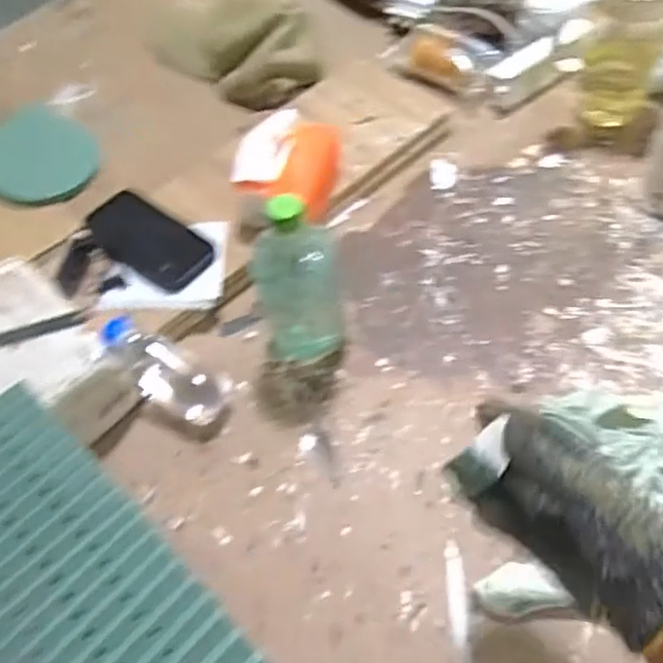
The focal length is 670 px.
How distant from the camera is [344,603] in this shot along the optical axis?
57.5 centimetres

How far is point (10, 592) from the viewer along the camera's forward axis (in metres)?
0.487

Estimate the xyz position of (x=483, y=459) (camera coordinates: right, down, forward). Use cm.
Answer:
(9.3, 7.8, 40.6)

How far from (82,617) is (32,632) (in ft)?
0.114

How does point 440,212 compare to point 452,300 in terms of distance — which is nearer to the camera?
point 452,300

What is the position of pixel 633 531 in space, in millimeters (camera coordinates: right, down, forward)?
(169, 112, 373)

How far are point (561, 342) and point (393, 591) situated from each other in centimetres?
31.1

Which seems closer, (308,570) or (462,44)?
(308,570)

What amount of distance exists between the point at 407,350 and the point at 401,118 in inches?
13.72

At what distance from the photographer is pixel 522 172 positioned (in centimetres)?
85.1

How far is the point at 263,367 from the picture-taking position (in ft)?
2.356

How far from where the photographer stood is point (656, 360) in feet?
2.203

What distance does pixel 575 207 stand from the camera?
0.803m

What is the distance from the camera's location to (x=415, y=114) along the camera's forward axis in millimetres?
888

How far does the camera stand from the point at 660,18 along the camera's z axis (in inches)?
31.39

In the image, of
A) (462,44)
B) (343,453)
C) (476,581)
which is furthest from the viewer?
(462,44)

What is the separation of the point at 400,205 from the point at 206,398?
0.345m

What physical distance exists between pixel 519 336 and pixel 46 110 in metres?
0.714

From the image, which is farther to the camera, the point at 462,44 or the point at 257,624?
the point at 462,44

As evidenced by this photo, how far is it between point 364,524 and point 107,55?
2.695ft

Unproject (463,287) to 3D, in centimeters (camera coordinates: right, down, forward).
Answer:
(14.9, -5.0, 75.4)

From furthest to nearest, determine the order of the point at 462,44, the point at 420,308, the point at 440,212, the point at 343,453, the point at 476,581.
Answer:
1. the point at 462,44
2. the point at 440,212
3. the point at 420,308
4. the point at 343,453
5. the point at 476,581

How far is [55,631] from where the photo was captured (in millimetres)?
471
